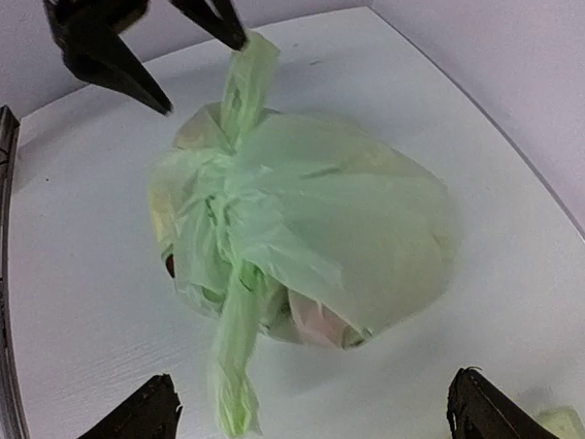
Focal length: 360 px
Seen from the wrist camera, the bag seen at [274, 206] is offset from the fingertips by 2.1 centimeters to the left.
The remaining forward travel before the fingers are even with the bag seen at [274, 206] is 13.2 centimeters.
